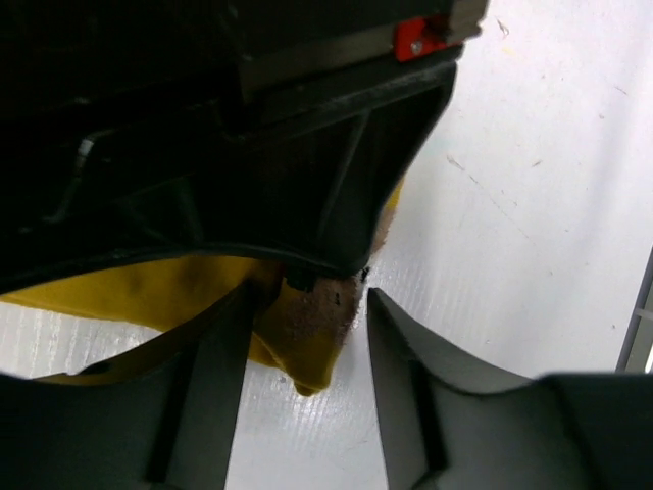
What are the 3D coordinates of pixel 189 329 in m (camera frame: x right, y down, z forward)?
(-0.034, 0.020, 0.099)

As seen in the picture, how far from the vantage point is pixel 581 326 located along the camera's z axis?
0.627ft

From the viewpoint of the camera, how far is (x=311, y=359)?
0.444 ft

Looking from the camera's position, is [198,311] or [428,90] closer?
[428,90]

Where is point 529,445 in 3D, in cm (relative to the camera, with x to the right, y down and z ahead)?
(2.0, 1.9, 3.8)

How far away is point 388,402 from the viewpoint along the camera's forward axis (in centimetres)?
9.9

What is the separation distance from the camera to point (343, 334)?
13.9 centimetres

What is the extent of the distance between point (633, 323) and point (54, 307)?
255mm

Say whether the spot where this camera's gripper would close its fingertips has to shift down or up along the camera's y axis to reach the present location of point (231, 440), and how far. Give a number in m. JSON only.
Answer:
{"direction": "down", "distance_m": 0.039}

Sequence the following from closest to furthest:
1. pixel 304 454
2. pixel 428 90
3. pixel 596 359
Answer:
1. pixel 428 90
2. pixel 304 454
3. pixel 596 359

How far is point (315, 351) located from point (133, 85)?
0.356 ft

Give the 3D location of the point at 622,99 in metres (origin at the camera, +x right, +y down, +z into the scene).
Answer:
(0.137, -0.068, 0.181)

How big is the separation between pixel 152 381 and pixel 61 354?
0.348 ft

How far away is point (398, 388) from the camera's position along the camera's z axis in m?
0.085

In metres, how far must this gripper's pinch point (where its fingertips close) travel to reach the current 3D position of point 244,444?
0.070

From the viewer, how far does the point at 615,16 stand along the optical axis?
17.5 centimetres

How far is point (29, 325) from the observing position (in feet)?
0.462

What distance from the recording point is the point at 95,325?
0.145 metres

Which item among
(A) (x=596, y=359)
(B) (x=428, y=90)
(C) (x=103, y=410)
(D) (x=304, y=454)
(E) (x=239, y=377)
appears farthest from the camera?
(A) (x=596, y=359)

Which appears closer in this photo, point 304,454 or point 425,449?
point 425,449

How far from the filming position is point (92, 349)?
0.146 meters

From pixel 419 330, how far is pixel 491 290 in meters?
0.092

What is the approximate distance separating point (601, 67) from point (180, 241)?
0.653 feet

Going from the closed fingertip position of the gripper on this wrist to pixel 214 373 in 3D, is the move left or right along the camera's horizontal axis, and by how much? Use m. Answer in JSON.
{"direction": "left", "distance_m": 0.021}

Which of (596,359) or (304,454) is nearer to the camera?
(304,454)

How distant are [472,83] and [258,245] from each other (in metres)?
0.125

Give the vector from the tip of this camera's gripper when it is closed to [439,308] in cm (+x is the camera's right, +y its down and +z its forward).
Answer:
(5.6, 0.9, 2.5)
